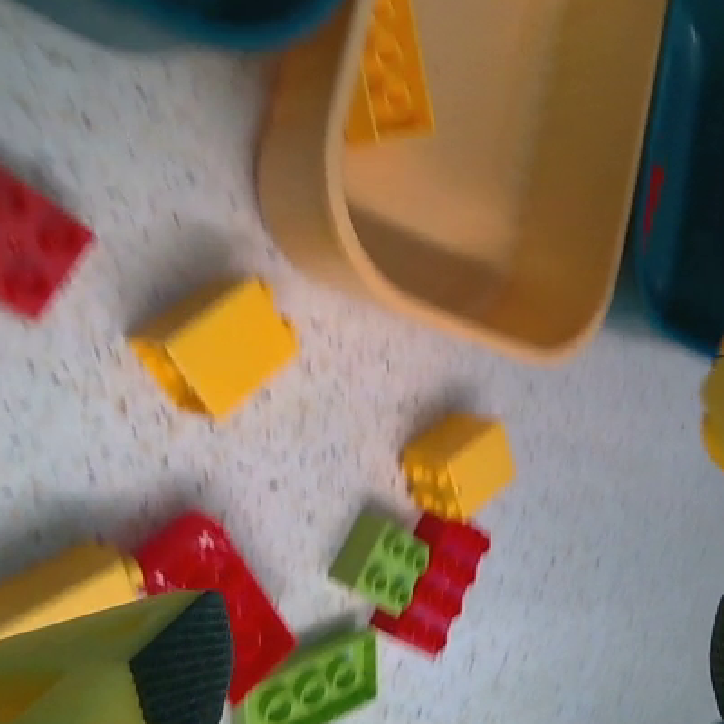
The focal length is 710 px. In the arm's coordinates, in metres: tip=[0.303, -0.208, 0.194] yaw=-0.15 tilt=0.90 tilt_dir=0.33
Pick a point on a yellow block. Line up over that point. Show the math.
Yellow block: pixel (214, 348)
Where the gripper would land: (32, 441)
Gap right in the picture ≈ 0.044 m
Gap up in the picture ≈ 0.028 m
Picture right, in the arm's axes = (cos(yaw), sin(yaw)) = (cos(-0.15), sin(-0.15)) = (0.989, -0.149)
Picture up, in the arm's axes = (-sin(yaw), cos(yaw)) = (0.149, 0.989)
Move = gap right × picture right + gap up × picture up = 0.044 × (0.989, -0.149) + 0.028 × (0.149, 0.989) = (0.048, 0.021) m
Target = tip + move = (0.303, -0.208) + (0.048, 0.021) = (0.351, -0.187) m
Distance to move = √(0.048² + 0.021²) = 0.052 m
Lined up before moving (within 0.02 m)? 0.052 ≥ 0.02, so no
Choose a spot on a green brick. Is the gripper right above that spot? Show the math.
Green brick: pixel (326, 679)
Where the gripper would land: (32, 441)
Gap right in the picture ≈ 0.101 m
Gap up in the picture ≈ -0.116 m
Picture right, in the arm's axes = (cos(yaw), sin(yaw)) = (cos(-0.15), sin(-0.15)) = (0.989, -0.149)
Picture up, in the arm's axes = (-sin(yaw), cos(yaw)) = (0.149, 0.989)
Move = gap right × picture right + gap up × picture up = 0.101 × (0.989, -0.149) + (-0.116) × (0.149, 0.989) = (0.083, -0.130) m
Target = tip + move = (0.303, -0.208) + (0.083, -0.130) = (0.386, -0.338) m
Distance to move = √(0.083² + (-0.130)²) = 0.154 m
Lined up (within 0.02 m)? 0.154 ≥ 0.02, so no
